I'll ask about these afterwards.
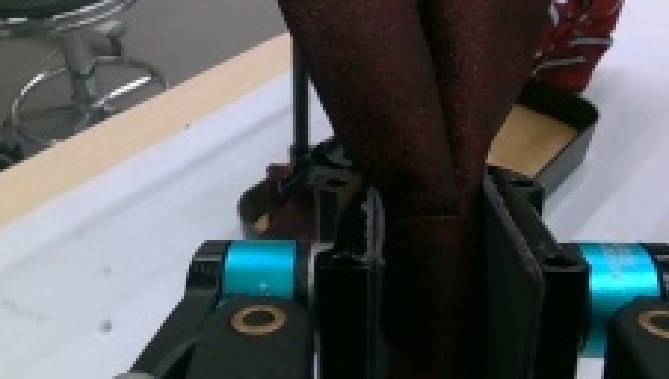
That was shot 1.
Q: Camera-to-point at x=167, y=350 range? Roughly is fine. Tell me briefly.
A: 0.07 m, roughly.
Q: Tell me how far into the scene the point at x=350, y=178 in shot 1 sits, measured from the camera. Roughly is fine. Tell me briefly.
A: Approximately 0.10 m.
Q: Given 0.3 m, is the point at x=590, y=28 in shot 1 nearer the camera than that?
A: nope
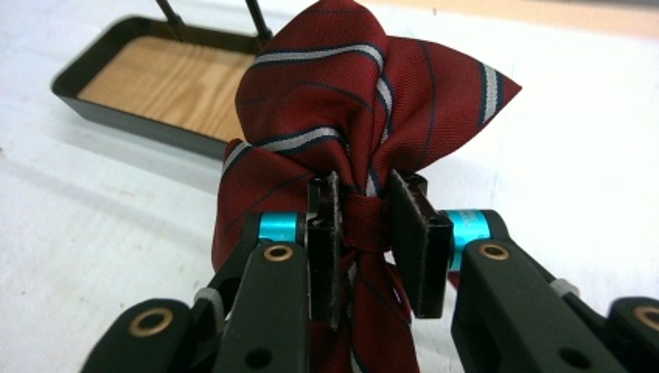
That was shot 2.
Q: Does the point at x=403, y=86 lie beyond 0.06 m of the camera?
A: yep
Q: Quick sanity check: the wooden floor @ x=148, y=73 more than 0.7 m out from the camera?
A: nope
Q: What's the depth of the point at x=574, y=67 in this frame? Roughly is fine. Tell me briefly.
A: Close to 0.24 m.
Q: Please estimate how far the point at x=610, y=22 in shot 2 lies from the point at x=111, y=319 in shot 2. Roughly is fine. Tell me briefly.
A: I'd say 0.41 m.
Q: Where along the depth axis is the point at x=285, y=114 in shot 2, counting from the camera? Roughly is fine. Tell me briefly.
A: Somewhere near 0.11 m.
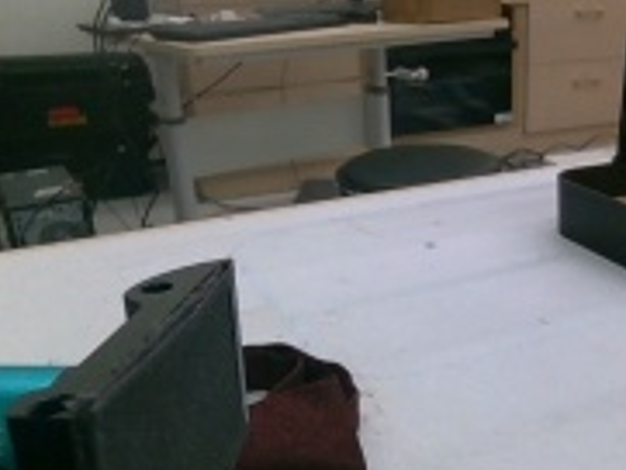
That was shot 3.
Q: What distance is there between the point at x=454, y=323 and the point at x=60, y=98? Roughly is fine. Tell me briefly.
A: The distance is about 2.45 m.
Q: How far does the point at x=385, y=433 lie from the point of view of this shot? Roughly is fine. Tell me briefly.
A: About 0.23 m.
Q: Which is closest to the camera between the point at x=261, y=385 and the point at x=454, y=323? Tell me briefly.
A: That's the point at x=261, y=385.
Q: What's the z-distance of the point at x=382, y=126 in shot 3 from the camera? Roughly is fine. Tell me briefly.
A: That's 2.10 m.
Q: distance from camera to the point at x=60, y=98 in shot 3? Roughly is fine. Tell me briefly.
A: Roughly 2.55 m.
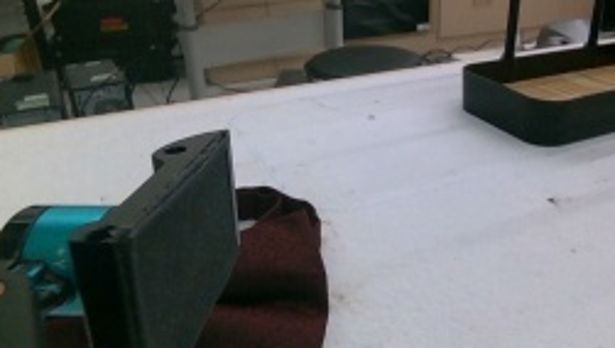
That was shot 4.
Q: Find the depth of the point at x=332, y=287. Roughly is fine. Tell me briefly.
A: I'd estimate 0.21 m.
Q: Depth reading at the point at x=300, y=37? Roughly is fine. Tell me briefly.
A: Its depth is about 2.06 m.
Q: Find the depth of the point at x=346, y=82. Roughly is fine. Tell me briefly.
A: It's about 0.46 m away.
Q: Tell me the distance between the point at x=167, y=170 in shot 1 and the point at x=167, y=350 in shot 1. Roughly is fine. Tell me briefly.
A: Somewhere around 0.30 m.
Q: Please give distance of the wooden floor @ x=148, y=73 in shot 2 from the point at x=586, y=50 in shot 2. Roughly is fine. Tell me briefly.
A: It comes to 0.35 m.
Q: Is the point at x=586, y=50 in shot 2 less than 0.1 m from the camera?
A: nope
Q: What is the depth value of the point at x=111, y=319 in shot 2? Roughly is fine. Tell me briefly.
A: Estimated at 0.19 m.
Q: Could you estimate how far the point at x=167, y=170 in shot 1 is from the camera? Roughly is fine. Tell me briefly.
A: Close to 0.36 m.
